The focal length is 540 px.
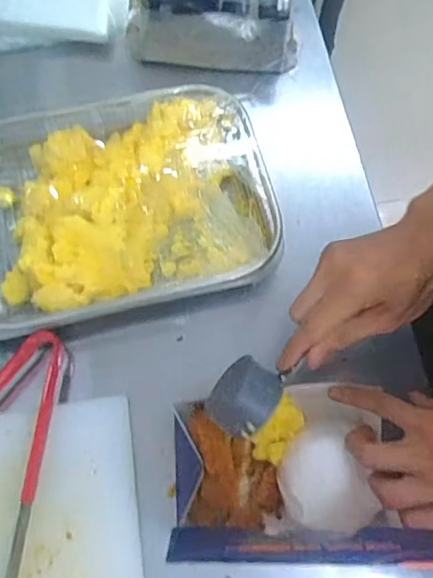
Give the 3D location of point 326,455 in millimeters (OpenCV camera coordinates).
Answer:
(88, 132, 442)

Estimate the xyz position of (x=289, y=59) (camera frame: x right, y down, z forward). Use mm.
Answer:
(84, -267, 605)

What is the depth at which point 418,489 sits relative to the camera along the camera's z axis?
1.303 feet

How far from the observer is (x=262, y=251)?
1.552 feet

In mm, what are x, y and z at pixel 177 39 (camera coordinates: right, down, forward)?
(-43, -274, 568)

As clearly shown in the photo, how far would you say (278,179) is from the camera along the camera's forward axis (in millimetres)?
835

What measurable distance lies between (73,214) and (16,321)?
0.358ft

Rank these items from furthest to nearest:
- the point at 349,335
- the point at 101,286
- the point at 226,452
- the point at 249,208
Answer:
the point at 249,208, the point at 101,286, the point at 226,452, the point at 349,335

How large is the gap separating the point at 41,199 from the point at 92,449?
24.3 centimetres

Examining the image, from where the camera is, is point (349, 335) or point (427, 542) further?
point (349, 335)

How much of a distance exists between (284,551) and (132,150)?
1.219ft

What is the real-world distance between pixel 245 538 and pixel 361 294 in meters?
0.171

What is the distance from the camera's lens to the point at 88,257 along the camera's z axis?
0.482 m

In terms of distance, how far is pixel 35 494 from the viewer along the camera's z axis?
458 millimetres

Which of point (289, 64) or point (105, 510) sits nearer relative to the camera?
point (105, 510)

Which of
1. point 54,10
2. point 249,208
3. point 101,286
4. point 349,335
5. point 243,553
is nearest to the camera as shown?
point 243,553

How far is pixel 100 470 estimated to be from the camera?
0.475 metres

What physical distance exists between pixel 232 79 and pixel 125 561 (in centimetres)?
50.3

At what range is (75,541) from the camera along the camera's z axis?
1.490 feet

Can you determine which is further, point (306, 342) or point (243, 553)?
point (306, 342)

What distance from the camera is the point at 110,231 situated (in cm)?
48.5

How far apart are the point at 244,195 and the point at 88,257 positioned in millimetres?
167

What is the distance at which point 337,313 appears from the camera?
0.371 metres
